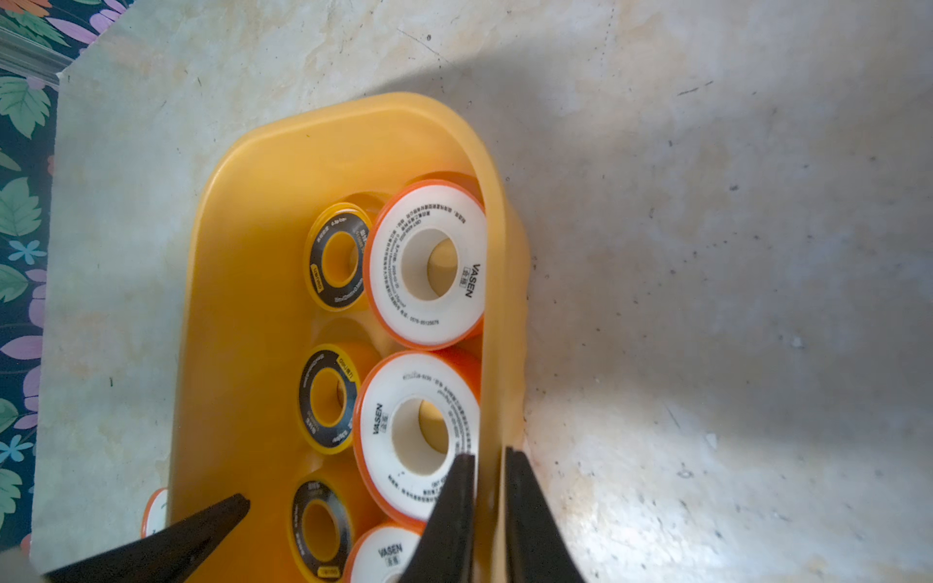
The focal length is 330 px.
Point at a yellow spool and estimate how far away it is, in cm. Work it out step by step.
Location: (338, 365)
Edges: (313, 447), (349, 342)
Size in the image = √((349 - 313)² + (447 - 342)²) = 111 px
True size ≈ 5.6 cm
Depth = focal length × true size / size in the image = 330 × 5.6 / 111 = 16.6 cm
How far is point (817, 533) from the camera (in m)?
0.11
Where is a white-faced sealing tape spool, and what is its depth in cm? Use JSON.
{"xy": [380, 555], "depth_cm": 14.4}
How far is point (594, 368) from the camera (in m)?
0.14
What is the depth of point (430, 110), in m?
0.11
